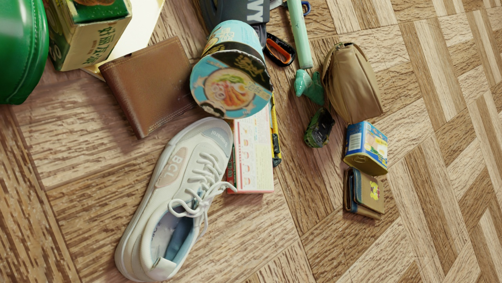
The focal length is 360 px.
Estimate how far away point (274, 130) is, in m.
0.61
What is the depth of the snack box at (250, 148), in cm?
56.6
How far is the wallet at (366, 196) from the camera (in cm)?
74.3
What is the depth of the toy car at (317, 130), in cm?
68.1
